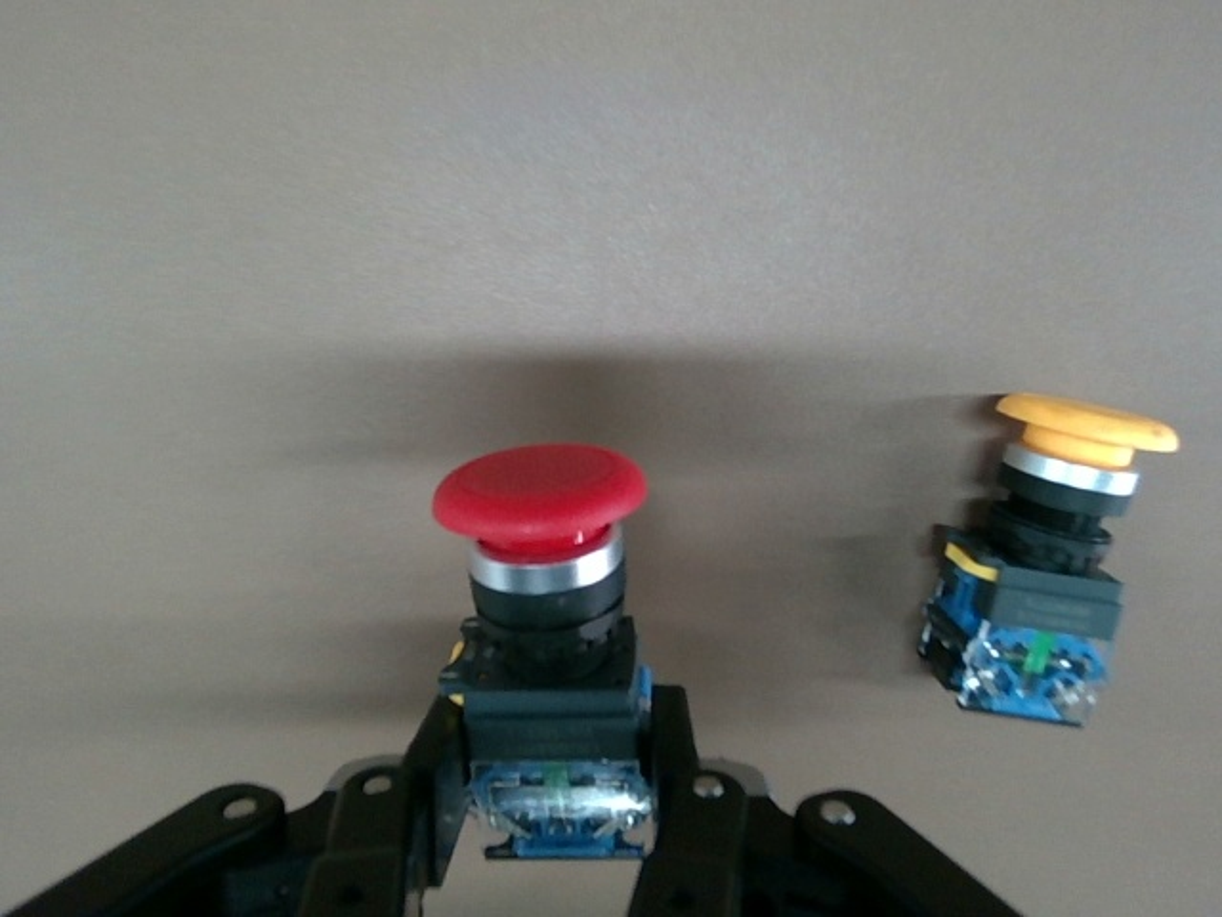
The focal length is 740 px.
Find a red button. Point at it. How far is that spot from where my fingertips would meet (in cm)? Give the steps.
Where the fingertips would meet: pixel (567, 730), depth ≈ 16.4 cm
Red button: pixel (537, 505), depth ≈ 12.7 cm
Ahead = object depth - fingertip depth = 12.7 - 16.4 = -3.7 cm
Right of the fingertips ≈ -0.3 cm
Down from the fingertips ≈ -5.2 cm
Straight-line distance = sqrt(ahead^2 + right^2 + down^2) = sqrt((-3.7)^2 + (-0.3)^2 + (-5.2)^2) = 6.4 cm
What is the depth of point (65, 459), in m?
0.201
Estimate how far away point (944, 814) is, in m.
0.221
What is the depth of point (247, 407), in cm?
19.8
